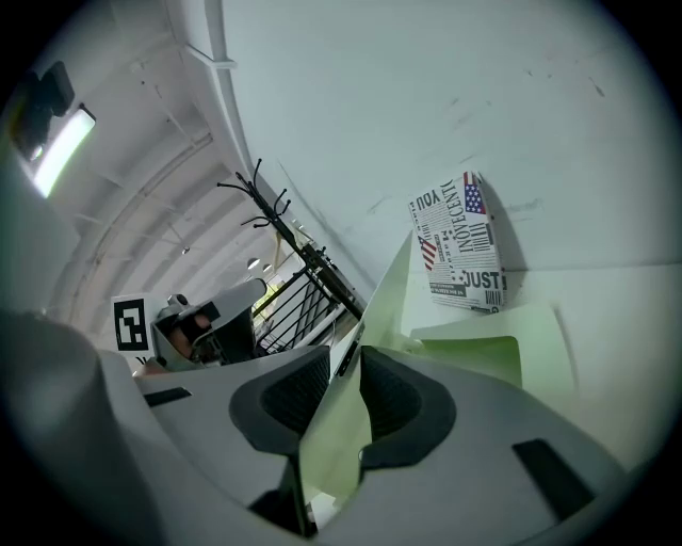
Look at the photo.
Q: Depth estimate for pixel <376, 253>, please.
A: About 28.9 inches.
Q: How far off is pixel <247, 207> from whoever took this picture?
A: Its depth is about 175.8 inches.
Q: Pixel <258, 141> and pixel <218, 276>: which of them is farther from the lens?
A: It's pixel <218, 276>.
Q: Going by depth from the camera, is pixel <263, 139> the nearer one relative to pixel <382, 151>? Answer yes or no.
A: No.
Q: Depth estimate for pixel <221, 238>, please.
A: About 169.7 inches.
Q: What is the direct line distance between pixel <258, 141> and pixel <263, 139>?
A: Estimated: 5.4 inches.
